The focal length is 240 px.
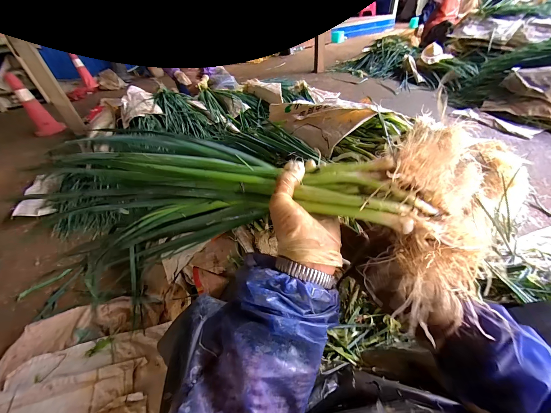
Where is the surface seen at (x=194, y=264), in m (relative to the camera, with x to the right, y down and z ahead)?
(-0.255, 0.185, 0.749)

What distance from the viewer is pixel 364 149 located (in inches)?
26.12

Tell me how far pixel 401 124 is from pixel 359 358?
66.0 cm

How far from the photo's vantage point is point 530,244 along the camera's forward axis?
2.969ft

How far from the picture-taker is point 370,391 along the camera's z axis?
0.34 m

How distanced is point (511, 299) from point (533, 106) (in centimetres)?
151.6

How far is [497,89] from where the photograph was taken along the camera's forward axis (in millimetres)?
1742

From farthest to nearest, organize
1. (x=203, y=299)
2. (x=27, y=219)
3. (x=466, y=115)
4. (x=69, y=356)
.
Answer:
1. (x=466, y=115)
2. (x=27, y=219)
3. (x=69, y=356)
4. (x=203, y=299)

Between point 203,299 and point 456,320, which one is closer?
point 456,320

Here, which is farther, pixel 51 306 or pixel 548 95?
pixel 548 95

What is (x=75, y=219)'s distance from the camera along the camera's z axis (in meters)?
1.28

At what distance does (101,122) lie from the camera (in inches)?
58.04

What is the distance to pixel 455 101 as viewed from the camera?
1.78 meters

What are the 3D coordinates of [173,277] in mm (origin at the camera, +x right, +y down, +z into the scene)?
(-350, 244, 816)

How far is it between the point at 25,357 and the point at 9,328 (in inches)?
8.85

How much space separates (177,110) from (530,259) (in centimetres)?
180.1

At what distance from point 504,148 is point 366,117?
76.7 centimetres

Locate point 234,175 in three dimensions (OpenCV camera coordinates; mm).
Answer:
(-52, -40, 301)

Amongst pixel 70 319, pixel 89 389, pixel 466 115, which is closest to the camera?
pixel 89 389

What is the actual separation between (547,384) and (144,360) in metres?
0.91

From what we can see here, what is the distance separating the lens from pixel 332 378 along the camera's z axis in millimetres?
389

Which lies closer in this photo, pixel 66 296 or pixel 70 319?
pixel 70 319

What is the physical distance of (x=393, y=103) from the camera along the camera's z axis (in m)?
2.18
